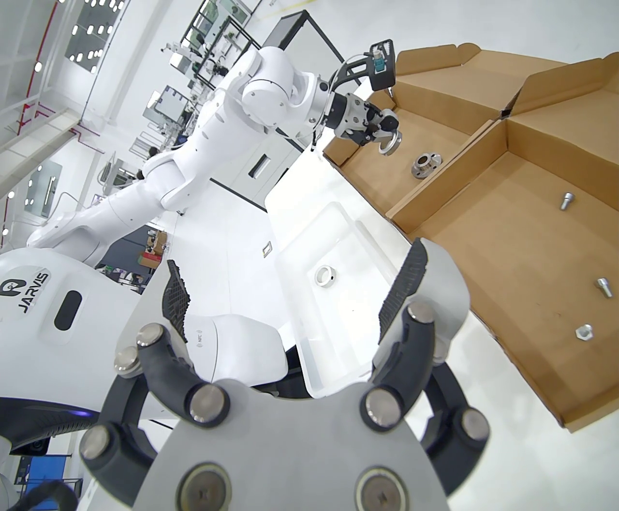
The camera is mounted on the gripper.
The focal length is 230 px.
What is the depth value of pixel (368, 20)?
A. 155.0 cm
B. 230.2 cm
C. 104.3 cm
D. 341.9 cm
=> B
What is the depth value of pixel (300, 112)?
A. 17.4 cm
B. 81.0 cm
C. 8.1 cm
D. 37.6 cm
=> D
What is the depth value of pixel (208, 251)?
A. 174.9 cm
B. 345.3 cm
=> B
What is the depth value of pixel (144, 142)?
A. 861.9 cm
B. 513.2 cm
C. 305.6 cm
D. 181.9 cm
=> B
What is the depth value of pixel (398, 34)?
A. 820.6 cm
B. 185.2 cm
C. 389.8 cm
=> B
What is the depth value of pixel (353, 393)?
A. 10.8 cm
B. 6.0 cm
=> B
